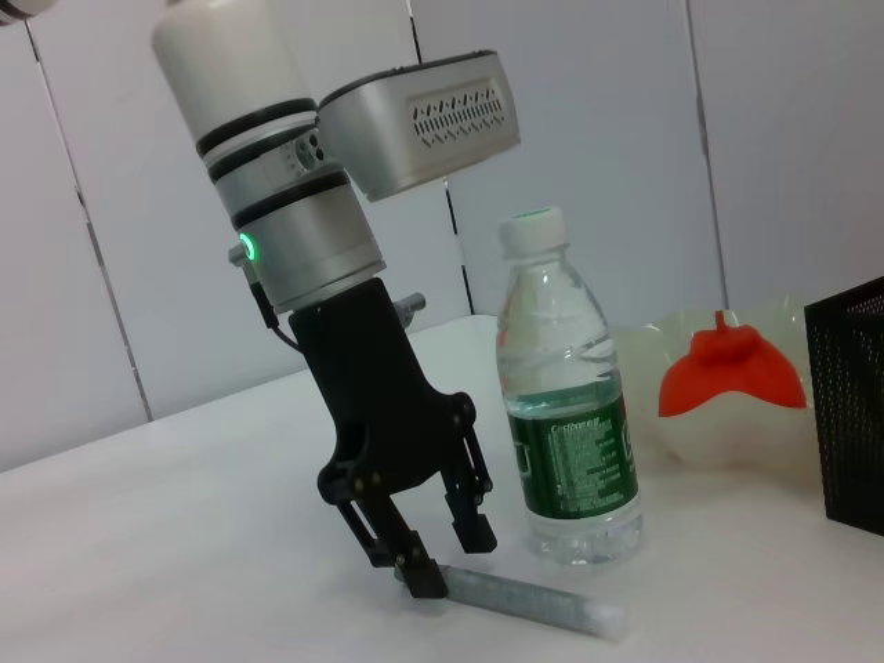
(1) how far between the bottle at <557, 358> and the green label at <575, 462>
Solution: 53 mm
(2) Can u tell how long the bottle is
Solution: around 181 mm
(3) Before the grasp: does the bottle fit within a 100 mm grip aperture?
Solution: Yes.
